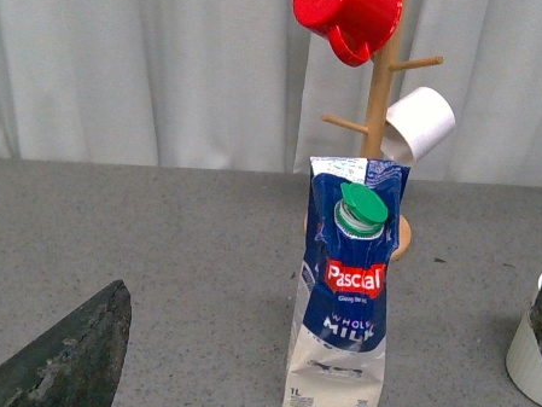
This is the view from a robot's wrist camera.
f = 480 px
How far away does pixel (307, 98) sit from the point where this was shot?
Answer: Approximately 635 mm
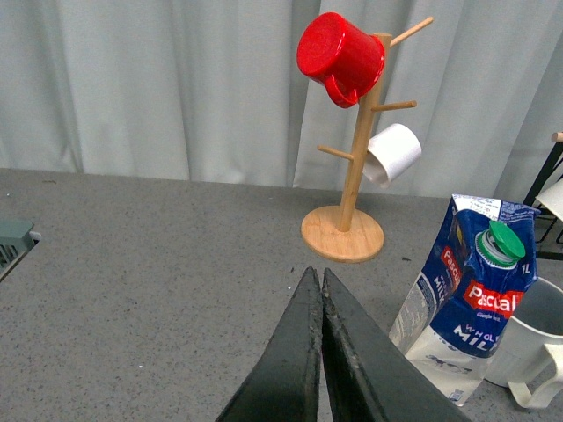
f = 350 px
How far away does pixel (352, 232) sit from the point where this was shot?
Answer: Approximately 552 mm
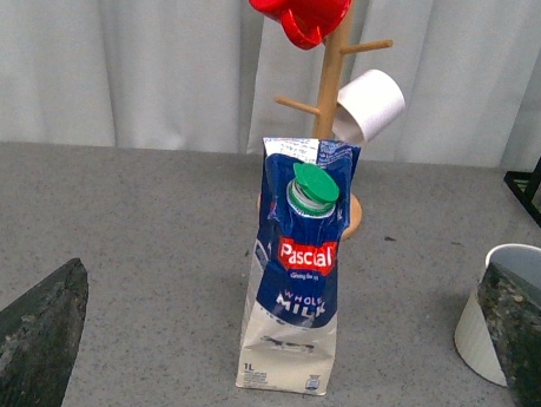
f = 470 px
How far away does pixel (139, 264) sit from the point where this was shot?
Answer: Approximately 497 mm
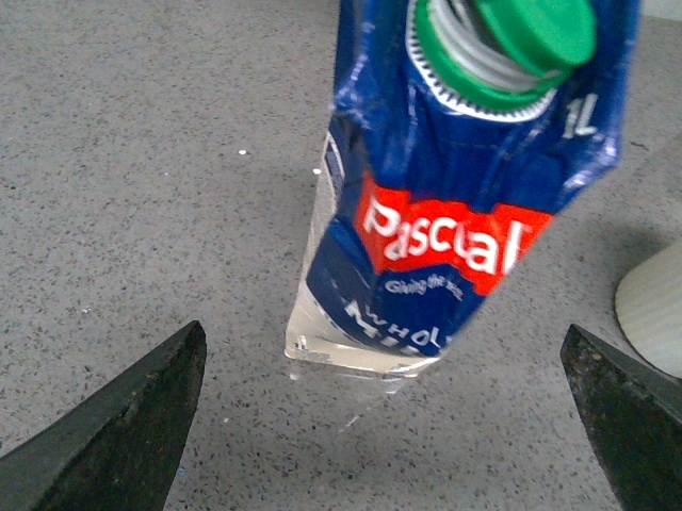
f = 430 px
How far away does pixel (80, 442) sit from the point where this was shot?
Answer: Approximately 63 mm
